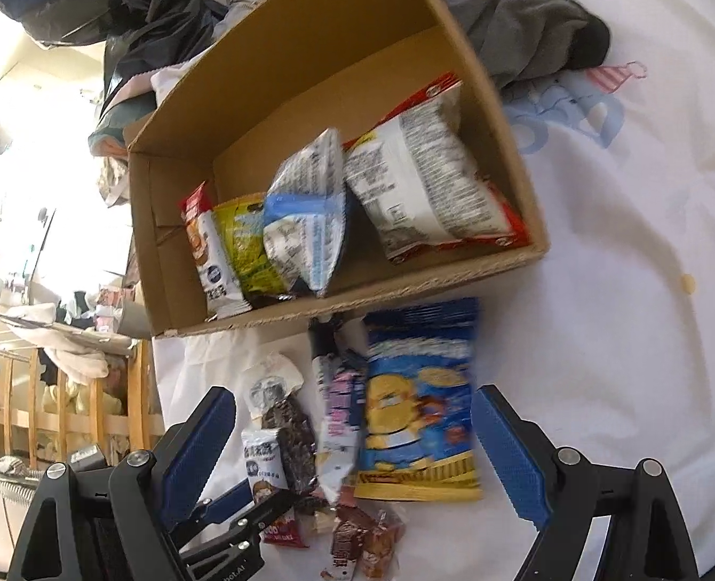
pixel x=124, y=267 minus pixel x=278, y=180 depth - 79.6 in
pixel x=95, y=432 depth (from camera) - 44.1 in
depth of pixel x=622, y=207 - 5.4 in
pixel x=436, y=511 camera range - 6.2 in
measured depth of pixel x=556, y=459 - 2.5 in
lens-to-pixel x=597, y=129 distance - 6.1 in
